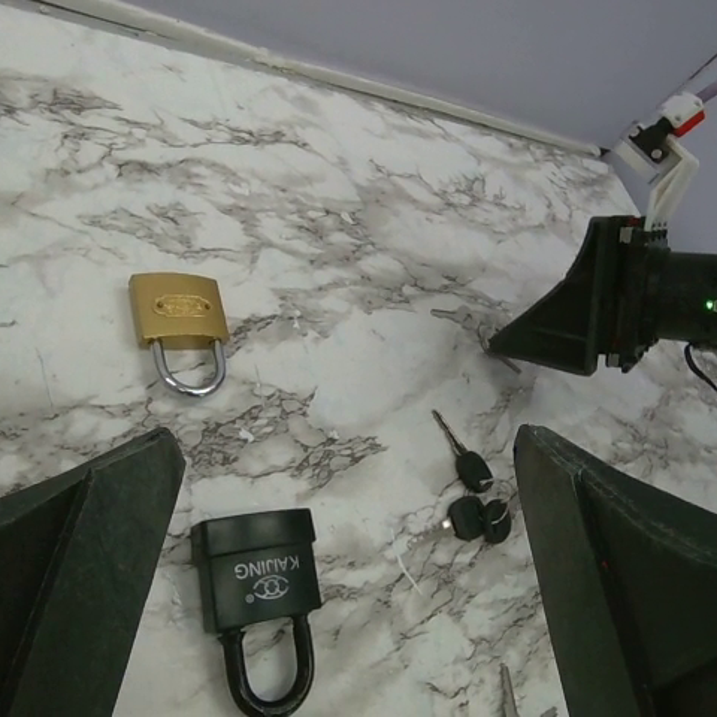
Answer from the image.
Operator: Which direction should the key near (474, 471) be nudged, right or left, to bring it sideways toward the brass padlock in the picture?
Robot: Left
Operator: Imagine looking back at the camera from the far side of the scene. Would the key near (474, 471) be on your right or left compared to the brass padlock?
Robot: Left
